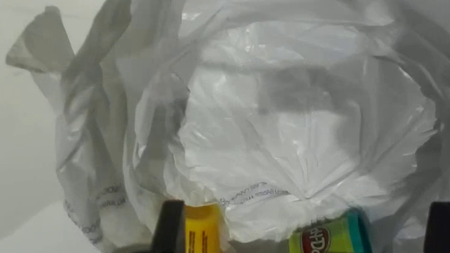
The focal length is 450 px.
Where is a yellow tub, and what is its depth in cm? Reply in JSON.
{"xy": [203, 244], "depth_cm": 32.4}
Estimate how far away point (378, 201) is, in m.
0.33
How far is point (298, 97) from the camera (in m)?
0.29
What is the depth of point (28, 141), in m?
0.33
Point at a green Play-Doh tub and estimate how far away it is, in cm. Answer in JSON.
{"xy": [334, 241], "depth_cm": 33.1}
